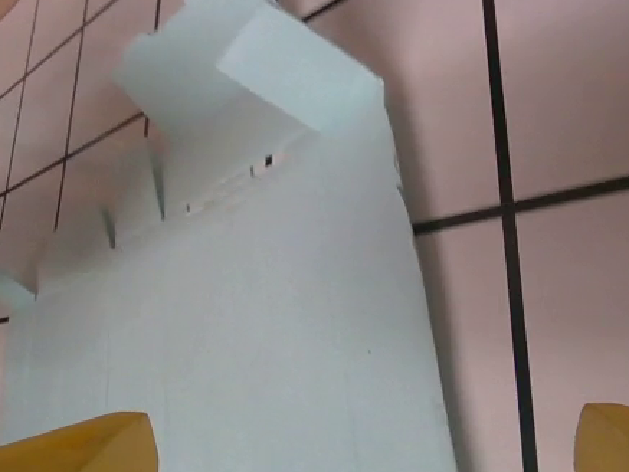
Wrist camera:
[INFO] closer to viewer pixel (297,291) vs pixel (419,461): pixel (419,461)
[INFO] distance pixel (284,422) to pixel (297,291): 5 centimeters
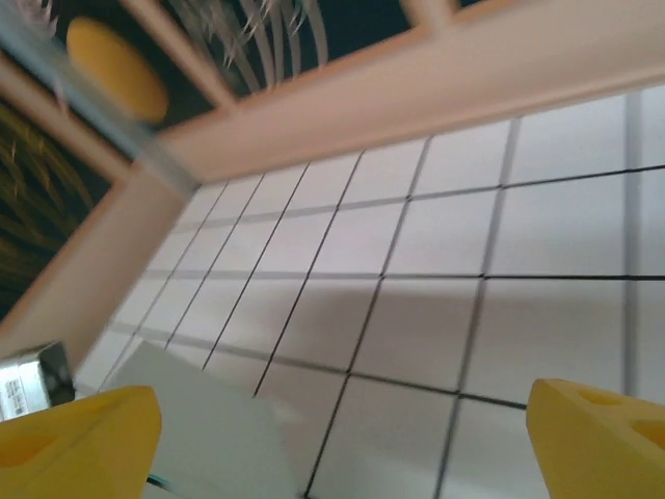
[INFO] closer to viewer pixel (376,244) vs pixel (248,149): pixel (376,244)
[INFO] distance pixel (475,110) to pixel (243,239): 35 centimeters
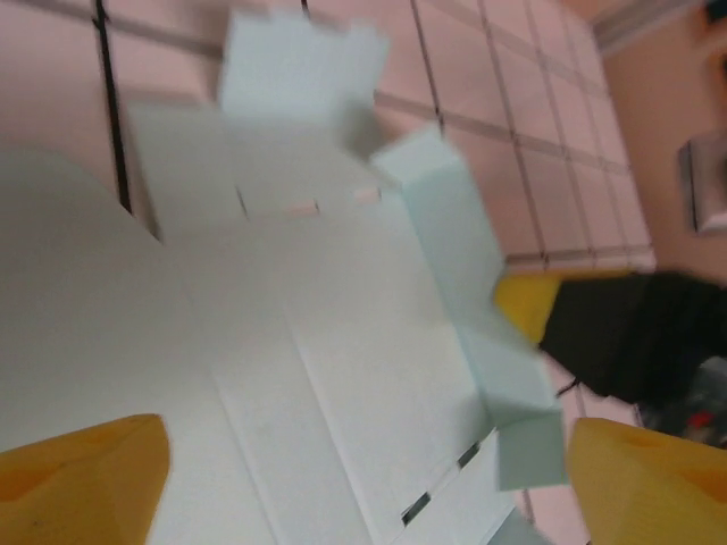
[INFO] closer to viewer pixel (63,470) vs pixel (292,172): pixel (63,470)
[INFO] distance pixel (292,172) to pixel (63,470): 16 centimeters
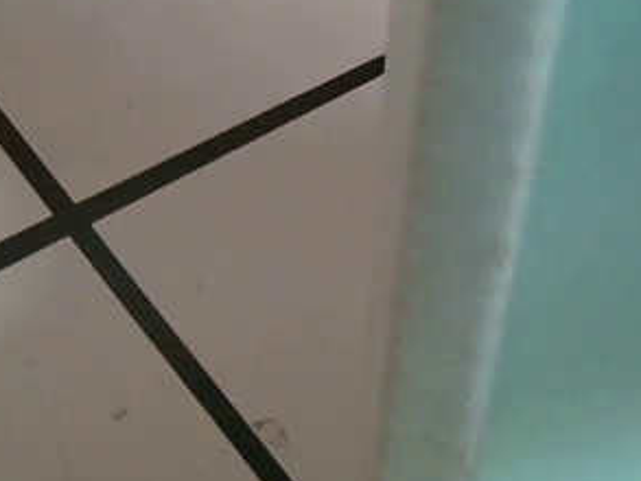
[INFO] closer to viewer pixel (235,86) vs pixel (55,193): pixel (55,193)
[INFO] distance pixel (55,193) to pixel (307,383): 5 centimeters
